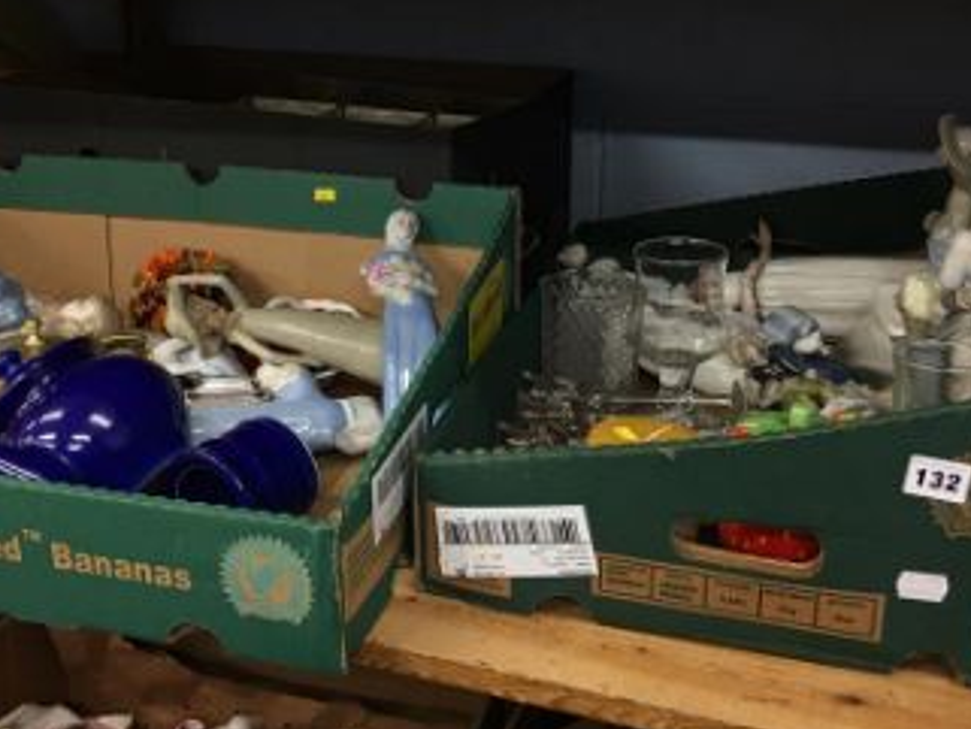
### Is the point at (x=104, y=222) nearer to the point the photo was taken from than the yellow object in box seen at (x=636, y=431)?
No.

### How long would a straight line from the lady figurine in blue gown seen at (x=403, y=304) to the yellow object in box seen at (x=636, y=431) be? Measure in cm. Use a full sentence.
The distance of the lady figurine in blue gown seen at (x=403, y=304) from the yellow object in box seen at (x=636, y=431) is about 23 cm.

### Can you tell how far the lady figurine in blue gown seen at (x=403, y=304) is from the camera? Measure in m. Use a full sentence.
From the viewpoint of this photo, the lady figurine in blue gown seen at (x=403, y=304) is 1.59 m away.

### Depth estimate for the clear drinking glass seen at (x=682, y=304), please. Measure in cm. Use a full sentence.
From the viewpoint of this photo, the clear drinking glass seen at (x=682, y=304) is 171 cm away.

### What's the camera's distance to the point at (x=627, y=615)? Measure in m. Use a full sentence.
The distance between the lens and the point at (x=627, y=615) is 1.42 m.

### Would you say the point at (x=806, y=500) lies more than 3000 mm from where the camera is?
No.

